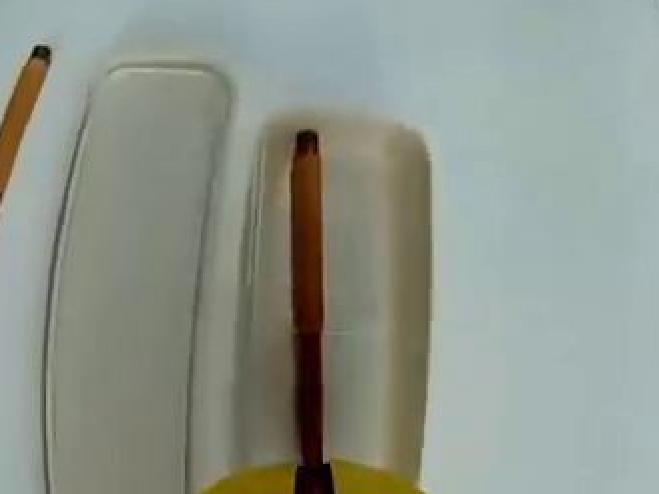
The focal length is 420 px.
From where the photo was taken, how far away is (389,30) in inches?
6.35

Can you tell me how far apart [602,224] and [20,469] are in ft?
0.85

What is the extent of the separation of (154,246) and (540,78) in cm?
18.5

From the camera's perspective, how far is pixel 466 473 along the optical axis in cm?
13.2

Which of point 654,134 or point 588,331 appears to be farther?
point 654,134

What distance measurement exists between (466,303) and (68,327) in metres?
0.14

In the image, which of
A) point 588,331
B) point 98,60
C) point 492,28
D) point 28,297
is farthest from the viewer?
point 492,28

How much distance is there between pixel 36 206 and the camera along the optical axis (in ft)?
0.39

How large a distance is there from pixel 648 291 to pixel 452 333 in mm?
122

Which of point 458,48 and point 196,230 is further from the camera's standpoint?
point 458,48

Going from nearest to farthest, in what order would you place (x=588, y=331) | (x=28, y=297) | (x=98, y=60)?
(x=28, y=297), (x=98, y=60), (x=588, y=331)

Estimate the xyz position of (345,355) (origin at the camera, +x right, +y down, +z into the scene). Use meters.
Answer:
(0.005, 0.033, 0.126)

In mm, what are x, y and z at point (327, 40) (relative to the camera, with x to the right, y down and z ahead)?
(0, -82, 154)

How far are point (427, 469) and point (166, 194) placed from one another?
129 millimetres

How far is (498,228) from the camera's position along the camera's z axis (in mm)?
153

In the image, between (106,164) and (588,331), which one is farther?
(588,331)

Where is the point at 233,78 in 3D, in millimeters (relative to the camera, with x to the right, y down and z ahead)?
(-34, -62, 143)

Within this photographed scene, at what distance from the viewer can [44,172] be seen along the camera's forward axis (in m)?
0.12

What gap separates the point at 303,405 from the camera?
12.0 cm

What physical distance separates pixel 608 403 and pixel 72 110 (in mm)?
253

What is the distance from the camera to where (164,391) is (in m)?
0.12

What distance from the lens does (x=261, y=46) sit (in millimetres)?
148

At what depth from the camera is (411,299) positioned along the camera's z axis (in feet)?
0.44
